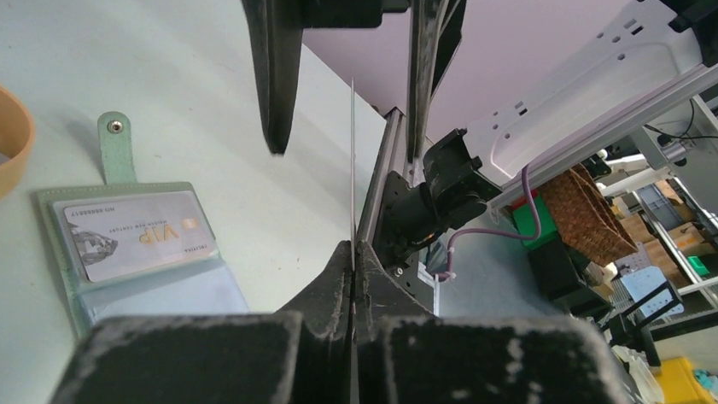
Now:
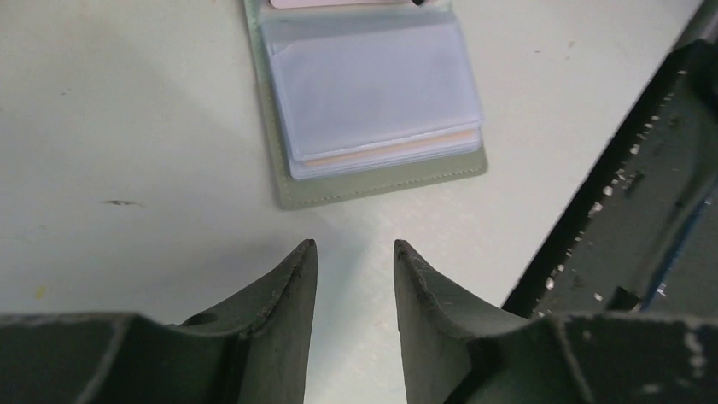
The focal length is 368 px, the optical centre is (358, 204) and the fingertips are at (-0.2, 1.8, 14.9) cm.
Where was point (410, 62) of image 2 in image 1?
[199, 297]
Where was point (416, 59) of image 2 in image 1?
[202, 293]
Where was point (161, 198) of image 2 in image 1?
out of view
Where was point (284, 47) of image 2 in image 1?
[102, 309]
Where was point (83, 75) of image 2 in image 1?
out of view
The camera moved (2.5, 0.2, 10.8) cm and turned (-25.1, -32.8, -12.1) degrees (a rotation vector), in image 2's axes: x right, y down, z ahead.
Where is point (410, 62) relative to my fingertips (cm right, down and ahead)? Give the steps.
In image 1: (199, 297)
Lens distortion: small
Without the rotation = (199, 297) rotated by (25.1, 32.8, 12.1) degrees = (423, 118)
Disparity in y = 118 - 62 = 56 px
Pixels from centre = 118 - 204 = -86 px
Depth = (focal length * move down - pixels from centre * move ahead) / disparity = (368 * 0.2 - (-86) * 10.8) / 56 = (73.6 - (-928.8)) / 56 = 1002.4 / 56 = 17.9 cm
Right of the camera = (x - centre x) * depth / focal length = (410 - 358) * 17.9 / 368 = 2.5 cm
Down from the camera = (y - centre y) * depth / focal length = (62 - 204) * 17.9 / 368 = -6.9 cm
From the fingertips = (right, down, depth) - fingertips = (2.5, -6.9, 17.9) - (-0.2, 1.8, 14.9) = (2.7, -8.7, 3.0) cm
Between the fingers? no
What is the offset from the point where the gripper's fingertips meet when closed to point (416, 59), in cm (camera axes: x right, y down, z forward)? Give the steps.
In image 1: (202, 293)
Lens distortion: small
Without the rotation = (202, 293) rotated by (25.1, 32.8, 12.1) degrees = (427, 115)
Disparity in y = 115 - 59 = 56 px
Pixels from centre = 115 - 204 = -89 px
Depth = (focal length * move down - pixels from centre * move ahead) / disparity = (368 * 0.2 - (-89) * 10.8) / 56 = (73.6 - (-961.2)) / 56 = 1034.8 / 56 = 18.5 cm
Right of the camera = (x - centre x) * depth / focal length = (416 - 358) * 18.5 / 368 = 2.9 cm
Down from the camera = (y - centre y) * depth / focal length = (59 - 204) * 18.5 / 368 = -7.3 cm
From the fingertips = (right, down, depth) - fingertips = (2.9, -7.3, 18.5) - (-0.2, 1.8, 14.9) = (3.1, -9.1, 3.6) cm
Between the fingers? no
